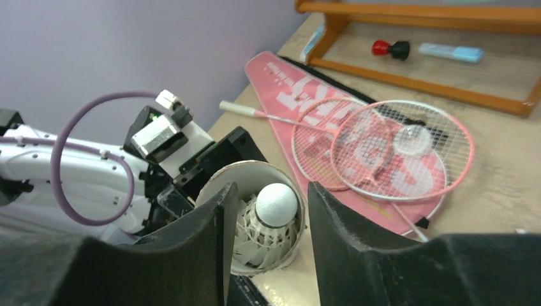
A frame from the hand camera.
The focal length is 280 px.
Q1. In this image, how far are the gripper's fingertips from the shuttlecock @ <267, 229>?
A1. Estimated at 27 mm.

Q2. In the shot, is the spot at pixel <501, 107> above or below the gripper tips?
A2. In the shot, the spot at pixel <501, 107> is above the gripper tips.

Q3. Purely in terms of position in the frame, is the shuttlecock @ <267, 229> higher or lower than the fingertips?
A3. The shuttlecock @ <267, 229> is lower in the frame.

